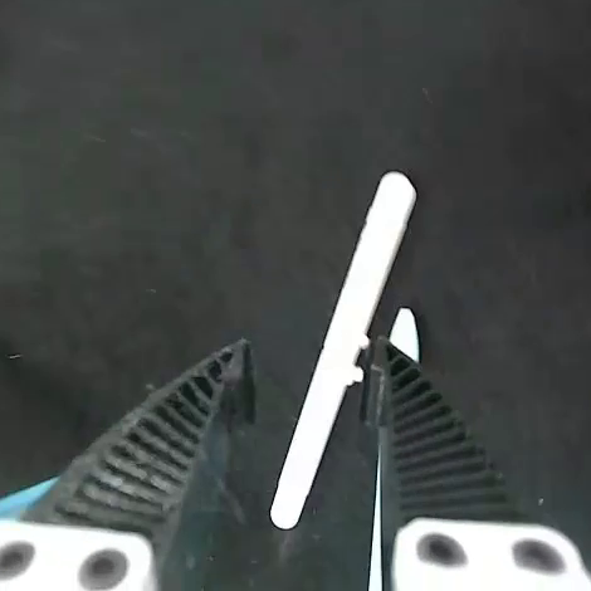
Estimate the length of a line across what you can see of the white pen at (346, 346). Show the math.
Real span ≈ 15.1 cm
Edges: (286, 528), (404, 175)
Span in the image = √((404 − 286)² + (528 − 175)²) = 372 px
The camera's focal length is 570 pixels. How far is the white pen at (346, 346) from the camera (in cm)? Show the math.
Distance = focal length × real span ÷ span in the image = 570 × 15.1 ÷ 372 = 23.1 cm
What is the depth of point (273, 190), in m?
0.241
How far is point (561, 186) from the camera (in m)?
0.210
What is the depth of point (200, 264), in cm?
24.9
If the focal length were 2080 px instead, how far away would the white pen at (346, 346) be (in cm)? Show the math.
Distance = focal length × real span ÷ span in the image = 2080 × 15.1 ÷ 372 = 84.4 cm
